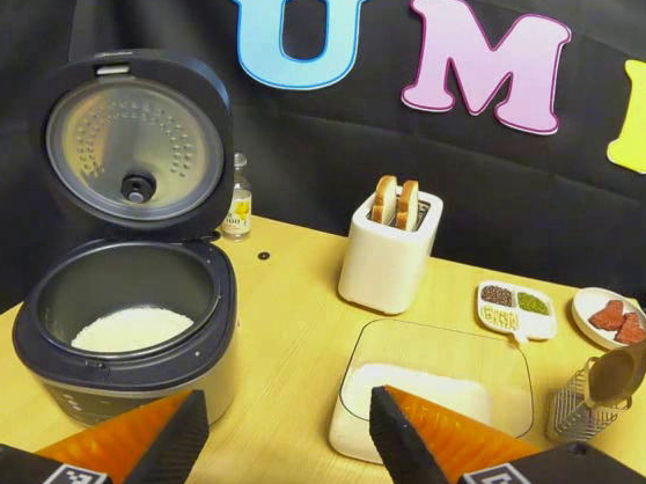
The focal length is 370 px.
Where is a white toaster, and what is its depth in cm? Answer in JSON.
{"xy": [390, 253], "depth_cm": 53.5}
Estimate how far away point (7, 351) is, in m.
0.411
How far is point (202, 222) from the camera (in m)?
0.453
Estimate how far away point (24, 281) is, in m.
0.879
